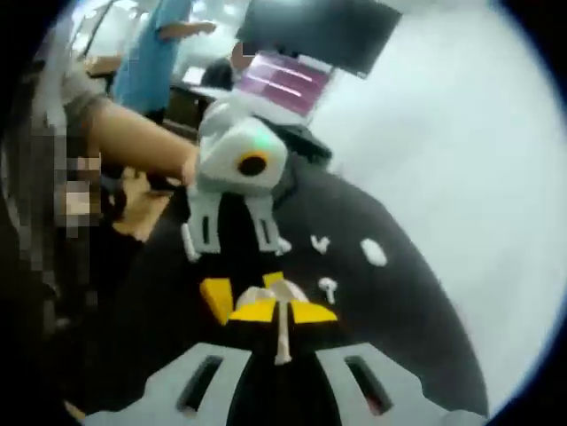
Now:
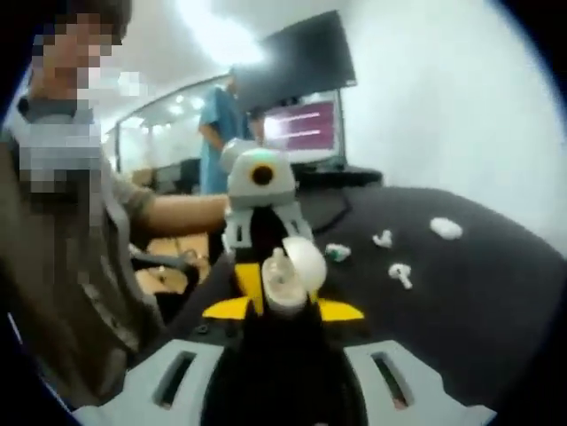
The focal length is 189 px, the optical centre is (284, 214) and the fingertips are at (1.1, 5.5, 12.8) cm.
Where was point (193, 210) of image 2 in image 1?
[142, 141]
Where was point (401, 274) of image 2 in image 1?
[329, 290]
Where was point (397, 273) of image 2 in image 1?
[325, 287]
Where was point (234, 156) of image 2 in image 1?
[224, 125]
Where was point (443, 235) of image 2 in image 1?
[370, 258]
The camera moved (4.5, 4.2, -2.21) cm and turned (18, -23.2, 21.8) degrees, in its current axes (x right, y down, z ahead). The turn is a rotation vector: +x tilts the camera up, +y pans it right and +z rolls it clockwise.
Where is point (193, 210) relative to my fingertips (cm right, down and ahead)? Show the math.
Match in image 1: (142, 141)
Lens distortion: too large to triangulate
Depth by eye ~ 31.0 cm
Right of the camera ~ -16.2 cm
Down from the camera ~ -0.6 cm
From the fingertips = (right, down, depth) - fingertips = (-16.2, -0.6, 31.0) - (1.1, 5.5, 12.8) = (-17.3, -6.1, 18.2) cm
Is that point where the fingertips would close? no
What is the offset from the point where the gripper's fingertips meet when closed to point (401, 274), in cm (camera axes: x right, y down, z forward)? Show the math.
Match in image 1: (329, 290)
Lens distortion: too large to triangulate
Depth by eye ~ 14.7 cm
Right of the camera ~ 11.2 cm
Down from the camera ~ 5.7 cm
From the fingertips = (right, down, depth) - fingertips = (11.2, 5.7, 14.7) - (1.1, 5.5, 12.8) = (10.1, 0.2, 1.9) cm
Is that point where the fingertips would close? no
